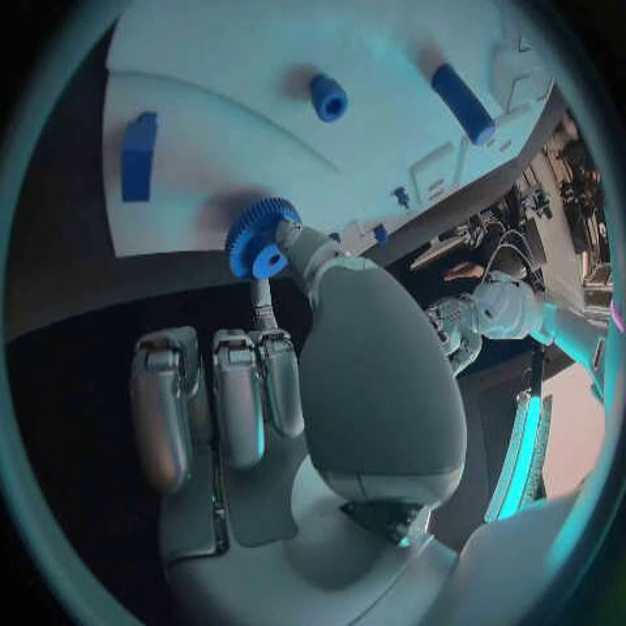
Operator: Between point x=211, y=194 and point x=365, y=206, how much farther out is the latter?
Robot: 3.8 inches
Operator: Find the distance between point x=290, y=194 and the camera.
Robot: 5.1 inches
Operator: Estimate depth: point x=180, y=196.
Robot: 3.2 inches
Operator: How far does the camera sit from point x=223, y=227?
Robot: 5.1 inches
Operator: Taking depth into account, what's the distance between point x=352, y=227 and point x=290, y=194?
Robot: 5.2 inches
